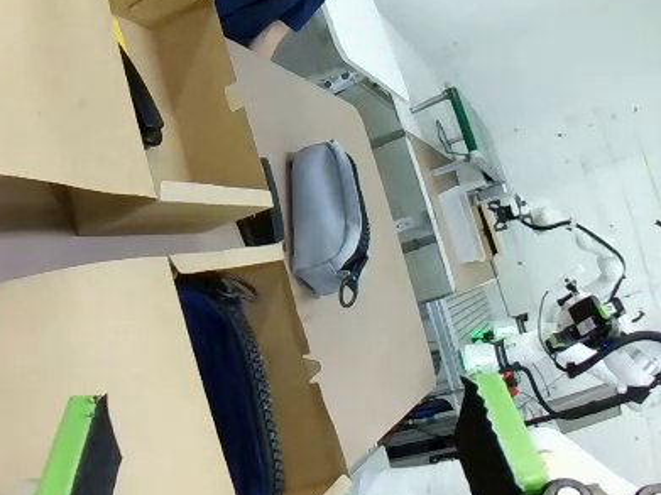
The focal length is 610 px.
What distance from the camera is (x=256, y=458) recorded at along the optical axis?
0.44 metres

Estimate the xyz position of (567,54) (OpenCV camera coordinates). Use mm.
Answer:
(1348, -1063, 3162)

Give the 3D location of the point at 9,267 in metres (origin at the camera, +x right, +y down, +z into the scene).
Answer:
(-0.219, 0.014, 0.381)

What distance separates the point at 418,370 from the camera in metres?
1.13

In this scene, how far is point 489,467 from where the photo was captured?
0.12 m

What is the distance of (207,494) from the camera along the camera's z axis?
37.4 cm

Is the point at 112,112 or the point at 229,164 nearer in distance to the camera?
the point at 112,112

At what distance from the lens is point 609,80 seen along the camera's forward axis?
3.08 m

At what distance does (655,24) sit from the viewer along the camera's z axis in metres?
2.98

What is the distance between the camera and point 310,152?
834 millimetres

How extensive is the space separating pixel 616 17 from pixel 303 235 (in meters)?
3.10

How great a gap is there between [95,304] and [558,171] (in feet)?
10.48

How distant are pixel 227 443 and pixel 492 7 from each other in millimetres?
3107

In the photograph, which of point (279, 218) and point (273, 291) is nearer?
point (273, 291)

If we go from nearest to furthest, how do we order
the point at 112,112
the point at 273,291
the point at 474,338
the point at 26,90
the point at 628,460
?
the point at 26,90 < the point at 112,112 < the point at 273,291 < the point at 474,338 < the point at 628,460

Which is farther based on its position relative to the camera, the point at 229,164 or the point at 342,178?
the point at 342,178

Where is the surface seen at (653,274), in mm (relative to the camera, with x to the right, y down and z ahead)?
(1731, 144, 2971)

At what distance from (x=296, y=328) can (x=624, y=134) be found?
3045 millimetres

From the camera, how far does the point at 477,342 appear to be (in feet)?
8.00

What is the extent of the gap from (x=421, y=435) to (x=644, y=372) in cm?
175.3

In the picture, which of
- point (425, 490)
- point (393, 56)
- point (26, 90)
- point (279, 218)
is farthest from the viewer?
point (393, 56)

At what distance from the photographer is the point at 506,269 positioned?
320.4cm

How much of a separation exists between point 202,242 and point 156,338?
0.24m
